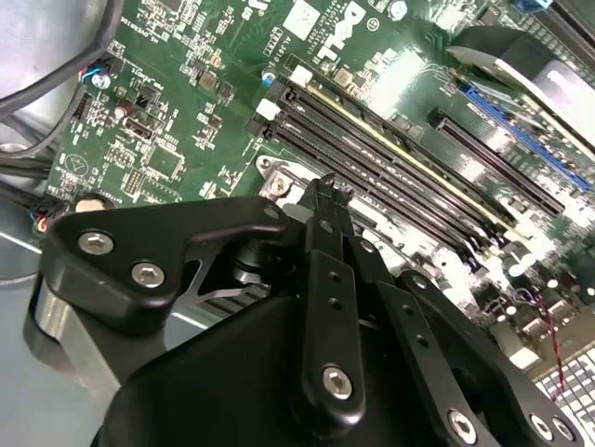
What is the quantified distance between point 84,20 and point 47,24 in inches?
0.73

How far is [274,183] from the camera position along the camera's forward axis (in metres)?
0.195

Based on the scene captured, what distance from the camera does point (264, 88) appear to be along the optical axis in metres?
0.176

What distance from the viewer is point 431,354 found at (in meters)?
0.081

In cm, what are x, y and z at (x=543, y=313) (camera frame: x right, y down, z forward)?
(15.7, 5.9, 23.2)

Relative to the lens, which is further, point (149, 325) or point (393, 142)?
point (393, 142)

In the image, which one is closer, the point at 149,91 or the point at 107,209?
the point at 107,209

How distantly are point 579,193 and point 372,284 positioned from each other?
0.556 feet

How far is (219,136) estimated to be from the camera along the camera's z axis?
18.8 cm

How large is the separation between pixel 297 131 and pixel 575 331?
0.672 ft

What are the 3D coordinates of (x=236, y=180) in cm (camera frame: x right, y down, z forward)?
(-3.2, -2.2, 20.0)

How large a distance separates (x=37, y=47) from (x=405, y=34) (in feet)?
0.585

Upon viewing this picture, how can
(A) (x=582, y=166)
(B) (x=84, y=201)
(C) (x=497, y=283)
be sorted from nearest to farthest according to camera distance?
(A) (x=582, y=166), (B) (x=84, y=201), (C) (x=497, y=283)

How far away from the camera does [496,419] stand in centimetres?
8.3

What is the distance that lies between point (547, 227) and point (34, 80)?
0.962ft

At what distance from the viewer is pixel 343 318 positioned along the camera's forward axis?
8.1cm

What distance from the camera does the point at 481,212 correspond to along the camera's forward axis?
0.671 feet

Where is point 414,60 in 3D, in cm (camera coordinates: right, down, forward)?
(5.4, -7.4, 16.9)

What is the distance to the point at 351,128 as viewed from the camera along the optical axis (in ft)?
0.600

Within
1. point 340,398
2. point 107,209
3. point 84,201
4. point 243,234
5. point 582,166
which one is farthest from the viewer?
point 84,201

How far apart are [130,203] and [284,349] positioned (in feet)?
0.545

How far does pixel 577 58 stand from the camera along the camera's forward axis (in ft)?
0.542
